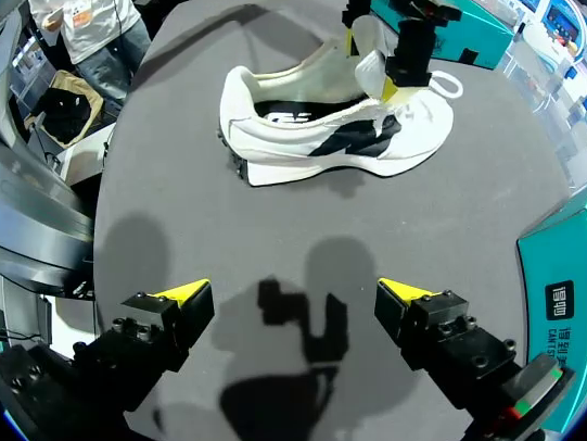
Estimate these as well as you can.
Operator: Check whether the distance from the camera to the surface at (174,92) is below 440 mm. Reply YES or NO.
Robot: YES.
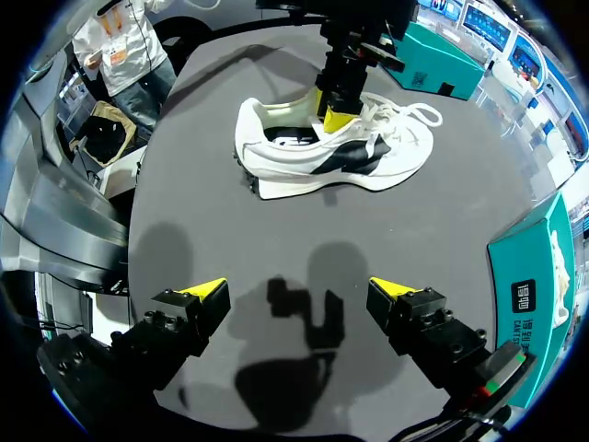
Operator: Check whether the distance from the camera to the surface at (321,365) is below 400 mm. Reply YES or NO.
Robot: YES.
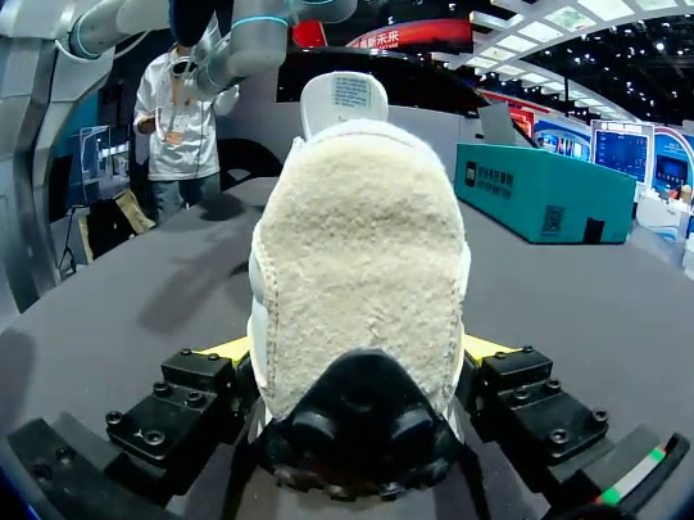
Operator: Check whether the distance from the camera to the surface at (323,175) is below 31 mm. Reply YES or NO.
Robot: NO.
